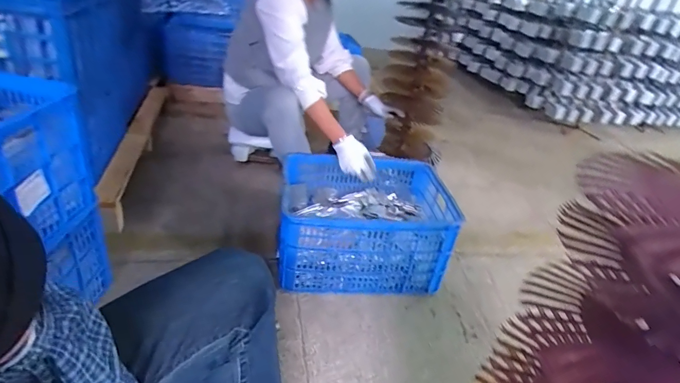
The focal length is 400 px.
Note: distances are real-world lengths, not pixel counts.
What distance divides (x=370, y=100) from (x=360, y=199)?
38.8cm

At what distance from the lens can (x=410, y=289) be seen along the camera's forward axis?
1.13 meters

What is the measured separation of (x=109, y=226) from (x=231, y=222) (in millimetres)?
368

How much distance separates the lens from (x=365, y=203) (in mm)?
1319

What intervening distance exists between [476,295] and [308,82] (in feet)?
2.65

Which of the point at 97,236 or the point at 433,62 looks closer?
the point at 97,236

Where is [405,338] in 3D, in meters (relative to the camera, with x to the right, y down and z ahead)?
(0.168, 0.377, 1.027)

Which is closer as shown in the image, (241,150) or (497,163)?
(241,150)

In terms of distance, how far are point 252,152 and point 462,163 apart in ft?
3.52

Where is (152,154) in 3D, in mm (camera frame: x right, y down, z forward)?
(-675, -134, 1444)

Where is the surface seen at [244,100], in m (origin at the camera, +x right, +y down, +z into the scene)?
(-0.323, -0.307, 1.358)

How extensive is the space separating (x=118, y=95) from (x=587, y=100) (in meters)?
2.52

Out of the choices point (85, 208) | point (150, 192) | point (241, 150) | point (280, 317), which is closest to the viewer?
point (85, 208)

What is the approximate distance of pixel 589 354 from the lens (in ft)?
1.33

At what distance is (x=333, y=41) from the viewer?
4.771ft

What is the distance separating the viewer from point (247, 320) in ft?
1.66

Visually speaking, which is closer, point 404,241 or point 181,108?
point 404,241

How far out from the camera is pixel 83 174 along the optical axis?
0.83m

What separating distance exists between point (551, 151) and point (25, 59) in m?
1.98

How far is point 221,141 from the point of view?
170.4cm

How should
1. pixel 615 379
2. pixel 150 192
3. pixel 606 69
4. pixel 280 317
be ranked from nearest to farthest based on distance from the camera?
pixel 615 379
pixel 280 317
pixel 150 192
pixel 606 69

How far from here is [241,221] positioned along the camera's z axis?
1.39 m

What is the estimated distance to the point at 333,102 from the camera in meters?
1.65
